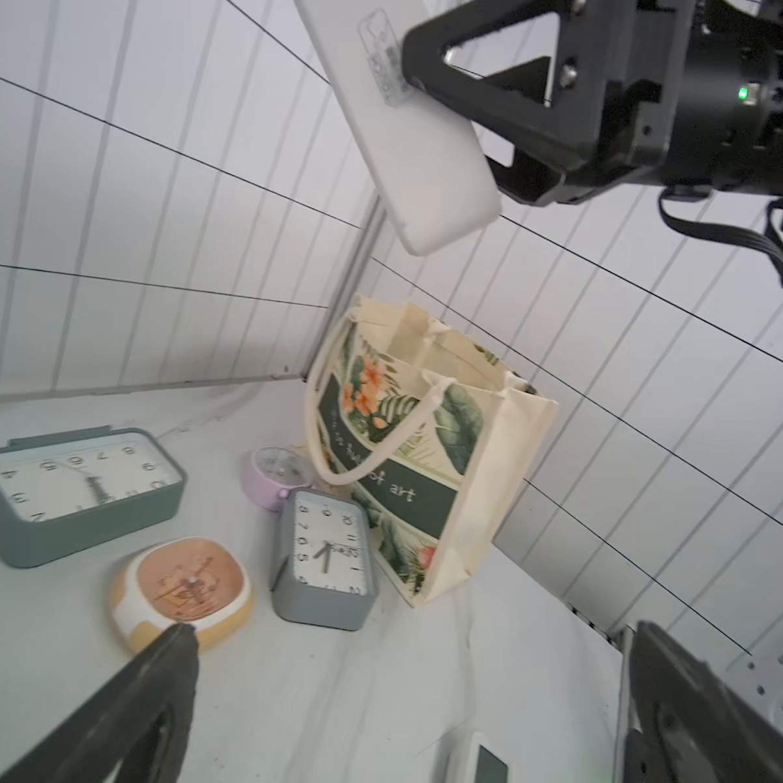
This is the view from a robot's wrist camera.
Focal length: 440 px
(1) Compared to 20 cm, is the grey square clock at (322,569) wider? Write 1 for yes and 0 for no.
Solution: 0
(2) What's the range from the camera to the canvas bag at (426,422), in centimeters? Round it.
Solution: 48 cm.
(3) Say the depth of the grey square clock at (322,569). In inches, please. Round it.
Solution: The depth is 17 in.
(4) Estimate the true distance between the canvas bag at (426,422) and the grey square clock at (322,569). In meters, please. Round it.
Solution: My estimate is 0.18 m.
